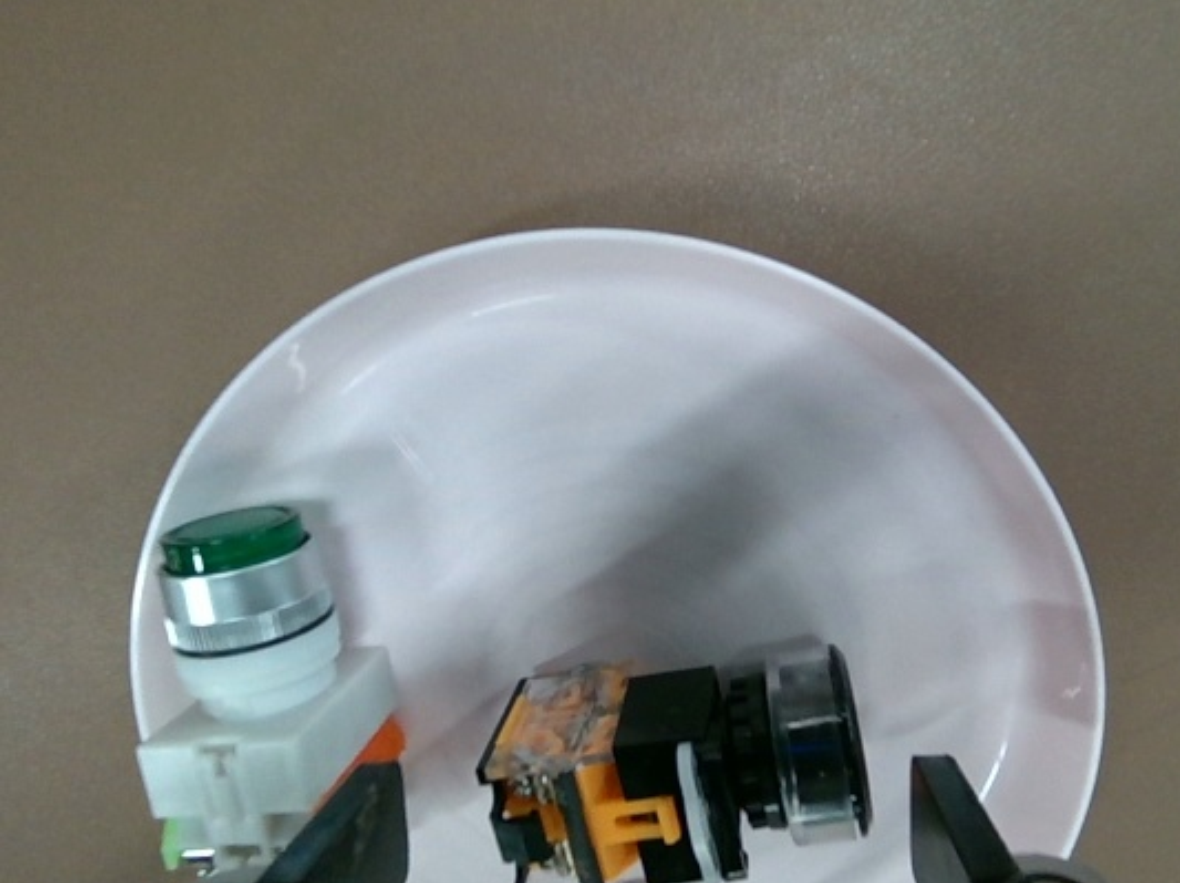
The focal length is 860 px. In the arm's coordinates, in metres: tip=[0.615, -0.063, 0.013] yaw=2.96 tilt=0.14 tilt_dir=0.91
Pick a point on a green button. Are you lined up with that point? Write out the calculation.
Green button: at (229, 541)
Spot straight below the gripper: (656, 773)
Error right in the picture ≈ -0.072 m
Error up in the picture ≈ 0.049 m
Picture right, in the arm's axes = (cos(yaw), sin(yaw)) = (cos(2.96), sin(2.96)) = (-0.984, 0.181)
Picture up, in the arm's axes = (-sin(yaw), cos(yaw)) = (-0.181, -0.984)
Move = error right × picture right + error up × picture up = -0.072 × (-0.984, 0.181) + 0.049 × (-0.181, -0.984) = (0.062, -0.061) m
New position = tip + move = (0.615, -0.063) + (0.062, -0.061) = (0.677, -0.124) m
Distance to move = √(0.062² + (-0.061)²) = 0.087 m
Lined up (within 0.02 m)? 0.087 ≥ 0.02, so no
